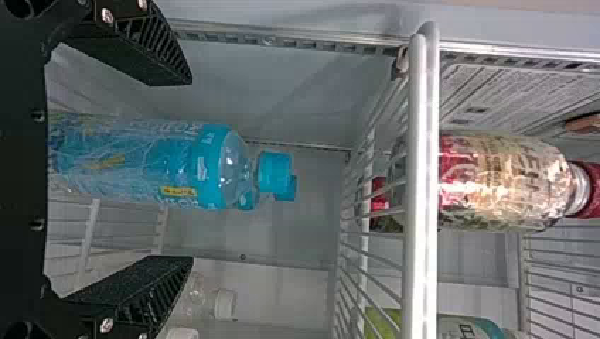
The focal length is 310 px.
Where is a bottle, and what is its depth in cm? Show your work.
Pixel: (512, 187)
Endpoints: (519, 136), (519, 229)
Size in pixels = 229 - 136 = 93 px
True size: about 5.7 cm
Distance = focal length * true size / size in pixels = 310 * 5.7 / 93 = 19.0 cm
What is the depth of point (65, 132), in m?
0.221
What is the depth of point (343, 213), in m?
0.468
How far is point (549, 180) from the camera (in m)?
0.174
